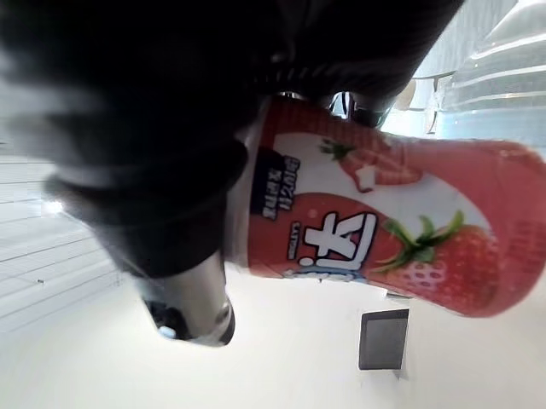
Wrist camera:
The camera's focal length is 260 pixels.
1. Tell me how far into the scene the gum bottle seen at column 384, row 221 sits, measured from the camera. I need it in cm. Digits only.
7.8
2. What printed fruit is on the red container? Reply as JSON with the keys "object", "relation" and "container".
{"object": "strawberry picture", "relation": "on", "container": "red container"}
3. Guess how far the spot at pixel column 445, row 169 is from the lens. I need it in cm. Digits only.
7.8
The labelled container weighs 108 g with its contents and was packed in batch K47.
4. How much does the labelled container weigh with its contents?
108 g
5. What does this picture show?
It shows a close-up of a red container with strawberry pictures and Chinese writing beside dark gripper parts, with a clear plastic object at the upper right and a pale room behind.
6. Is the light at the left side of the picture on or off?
The light at the left is on.
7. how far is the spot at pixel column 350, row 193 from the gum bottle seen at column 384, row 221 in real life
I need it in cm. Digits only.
1.4
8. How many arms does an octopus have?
An octopus has eight arms.
